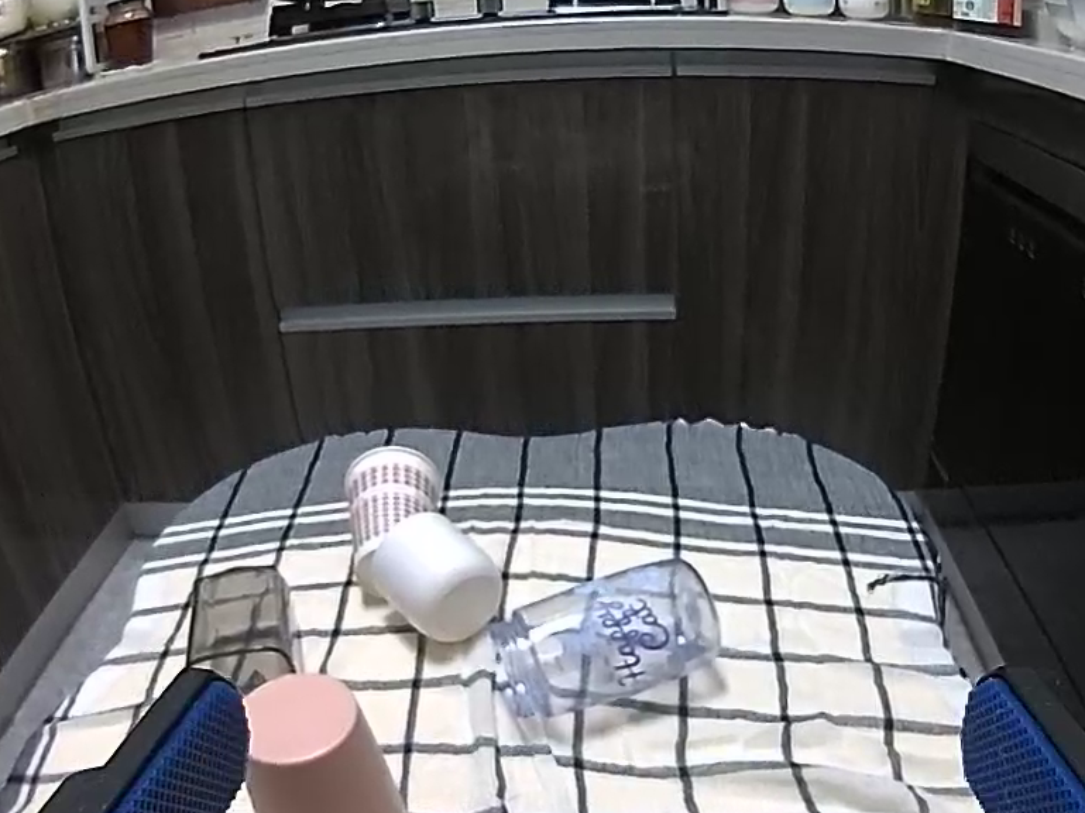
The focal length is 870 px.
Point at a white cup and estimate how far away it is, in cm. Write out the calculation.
Location: (446, 587)
Edges: (403, 614), (468, 538)
Apparent size = sqrt((468 - 403)^2 + (614 - 538)^2) = 100 px
Physical size ≈ 6.3 cm
Distance = focal length * physical size / apparent size = 870 * 6.3 / 100 = 54.8 cm
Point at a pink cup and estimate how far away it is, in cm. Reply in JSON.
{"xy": [328, 803], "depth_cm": 33.2}
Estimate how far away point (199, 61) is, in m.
1.04
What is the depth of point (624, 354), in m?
1.27
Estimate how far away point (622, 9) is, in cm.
116.9
